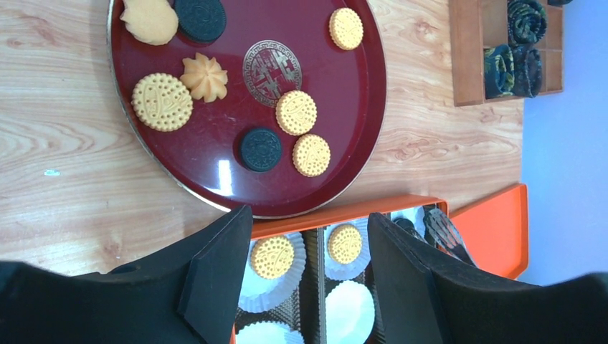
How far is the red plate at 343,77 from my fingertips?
~28 cm.

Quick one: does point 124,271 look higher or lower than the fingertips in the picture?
Lower.

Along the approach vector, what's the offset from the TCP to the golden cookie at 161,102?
~13 cm.

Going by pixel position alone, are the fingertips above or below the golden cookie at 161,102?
Below.

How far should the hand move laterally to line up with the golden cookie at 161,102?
Left 13 cm.

